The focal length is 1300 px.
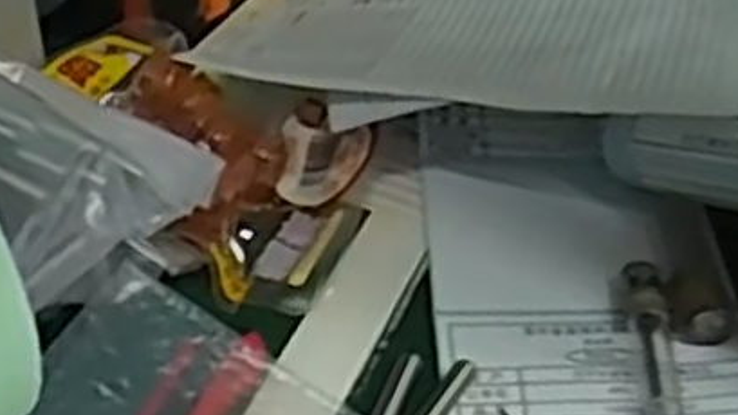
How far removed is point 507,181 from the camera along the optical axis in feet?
1.533

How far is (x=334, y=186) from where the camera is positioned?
44.8 cm

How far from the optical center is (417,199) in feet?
1.501

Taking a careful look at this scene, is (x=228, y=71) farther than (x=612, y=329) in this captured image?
Yes

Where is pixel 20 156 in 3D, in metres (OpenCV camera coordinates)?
(-0.095, -0.014, 0.356)

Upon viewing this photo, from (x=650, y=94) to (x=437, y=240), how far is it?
86 millimetres

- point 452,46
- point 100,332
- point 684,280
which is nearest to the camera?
point 100,332

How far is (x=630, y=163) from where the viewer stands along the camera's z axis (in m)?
0.446

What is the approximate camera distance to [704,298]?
0.410 m

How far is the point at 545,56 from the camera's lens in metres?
0.452

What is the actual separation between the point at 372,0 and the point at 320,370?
0.601 ft

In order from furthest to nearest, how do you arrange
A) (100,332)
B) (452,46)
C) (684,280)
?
(452,46) → (684,280) → (100,332)

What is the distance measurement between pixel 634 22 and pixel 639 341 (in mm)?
120

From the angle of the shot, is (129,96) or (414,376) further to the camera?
(129,96)

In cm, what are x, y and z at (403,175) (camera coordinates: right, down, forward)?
(1.2, -1.1, 46.6)

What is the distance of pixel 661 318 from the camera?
1.345ft

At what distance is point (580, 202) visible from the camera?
0.458 metres

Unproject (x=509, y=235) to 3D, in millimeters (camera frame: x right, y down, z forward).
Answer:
(48, 10, 446)

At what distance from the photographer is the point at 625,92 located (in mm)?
425

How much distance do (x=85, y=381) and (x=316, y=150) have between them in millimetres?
132

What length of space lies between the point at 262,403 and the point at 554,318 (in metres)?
0.100

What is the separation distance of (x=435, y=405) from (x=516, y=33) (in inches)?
5.97

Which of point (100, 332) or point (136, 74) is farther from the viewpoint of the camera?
point (136, 74)
